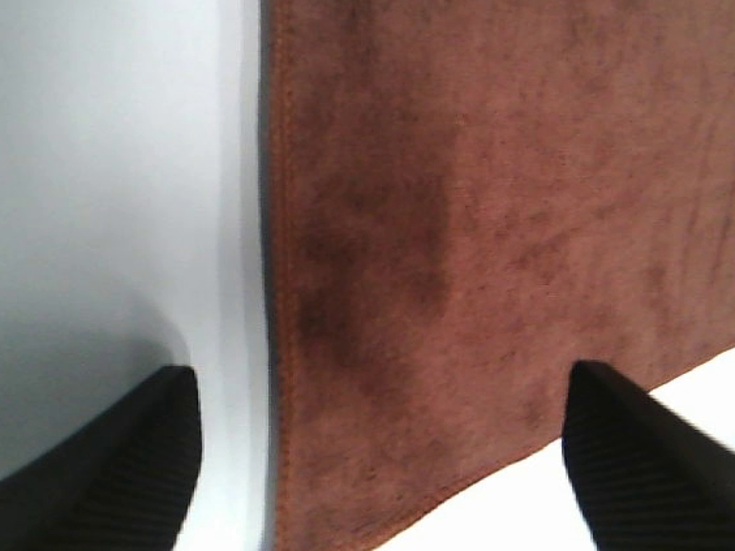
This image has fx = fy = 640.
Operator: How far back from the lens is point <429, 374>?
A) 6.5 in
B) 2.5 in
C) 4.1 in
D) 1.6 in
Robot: A
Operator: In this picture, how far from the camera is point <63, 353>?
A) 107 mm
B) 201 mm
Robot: A
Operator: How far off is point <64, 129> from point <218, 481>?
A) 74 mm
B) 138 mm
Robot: A
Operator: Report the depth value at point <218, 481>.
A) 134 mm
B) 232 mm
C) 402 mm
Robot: A
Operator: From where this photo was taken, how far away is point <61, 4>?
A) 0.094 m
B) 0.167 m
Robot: A
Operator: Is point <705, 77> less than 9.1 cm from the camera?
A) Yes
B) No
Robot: B
